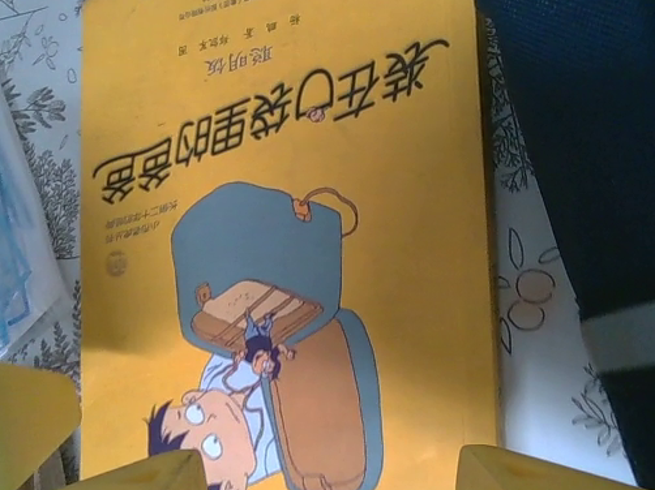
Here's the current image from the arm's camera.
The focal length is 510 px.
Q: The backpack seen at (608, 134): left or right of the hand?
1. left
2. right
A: 2. right
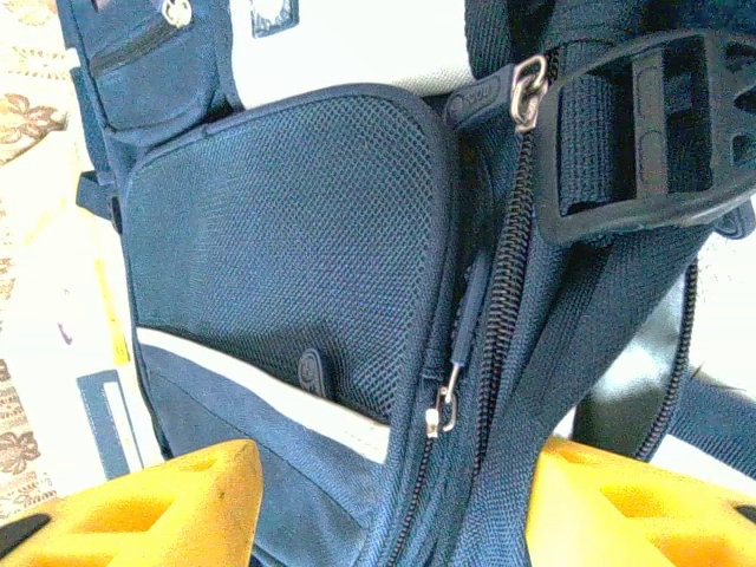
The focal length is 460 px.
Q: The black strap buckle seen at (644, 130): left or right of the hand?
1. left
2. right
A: 2. right
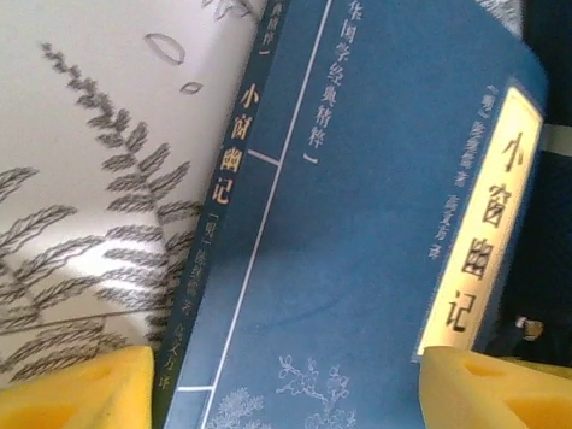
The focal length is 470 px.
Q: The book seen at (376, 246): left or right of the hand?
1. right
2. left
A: 1. right
